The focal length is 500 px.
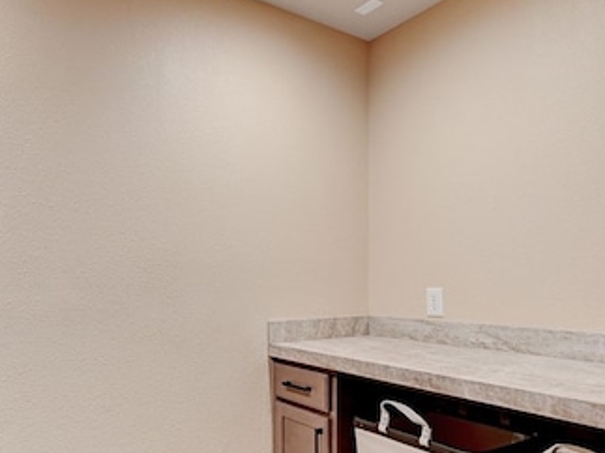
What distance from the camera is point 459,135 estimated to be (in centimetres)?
227

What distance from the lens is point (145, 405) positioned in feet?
5.53

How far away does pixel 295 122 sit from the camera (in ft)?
7.53

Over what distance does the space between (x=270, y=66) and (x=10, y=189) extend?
122cm

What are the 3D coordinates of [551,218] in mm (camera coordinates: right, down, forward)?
(847, -12, 1973)

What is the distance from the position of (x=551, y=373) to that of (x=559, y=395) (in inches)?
12.8

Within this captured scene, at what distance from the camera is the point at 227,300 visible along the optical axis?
6.43ft

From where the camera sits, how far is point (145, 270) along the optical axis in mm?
1741

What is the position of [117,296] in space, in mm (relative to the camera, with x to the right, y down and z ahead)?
(-657, 247, 1661)

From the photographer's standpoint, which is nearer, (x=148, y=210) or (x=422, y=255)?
(x=148, y=210)

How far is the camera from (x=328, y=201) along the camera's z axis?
7.83 ft

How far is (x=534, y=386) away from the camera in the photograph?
1365 mm

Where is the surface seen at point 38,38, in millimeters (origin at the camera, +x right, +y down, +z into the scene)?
(-873, -616, 1595)

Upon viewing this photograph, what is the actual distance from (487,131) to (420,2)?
2.13 ft

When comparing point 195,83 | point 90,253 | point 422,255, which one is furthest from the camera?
point 422,255

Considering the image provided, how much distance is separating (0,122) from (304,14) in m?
1.41

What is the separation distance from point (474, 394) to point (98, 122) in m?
1.45

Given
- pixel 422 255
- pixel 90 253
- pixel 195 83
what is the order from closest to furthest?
pixel 90 253
pixel 195 83
pixel 422 255

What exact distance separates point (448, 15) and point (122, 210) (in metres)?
1.60

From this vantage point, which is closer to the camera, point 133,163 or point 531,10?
point 133,163

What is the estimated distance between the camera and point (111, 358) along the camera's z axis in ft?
5.33

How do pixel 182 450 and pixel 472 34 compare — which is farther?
pixel 472 34
